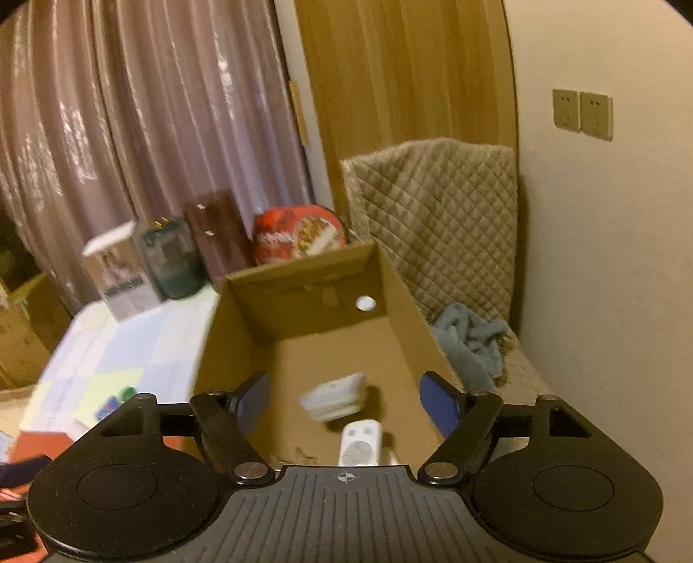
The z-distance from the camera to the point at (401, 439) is 32.6 cm.
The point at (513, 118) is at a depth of 64.6 cm.
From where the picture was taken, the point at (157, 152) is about 121.5 cm away.
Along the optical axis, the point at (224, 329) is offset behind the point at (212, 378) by 6.7 cm.
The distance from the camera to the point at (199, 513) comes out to 4.3 cm.
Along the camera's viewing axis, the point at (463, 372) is 62.2 cm out.
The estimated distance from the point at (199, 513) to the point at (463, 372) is 64.8 cm.
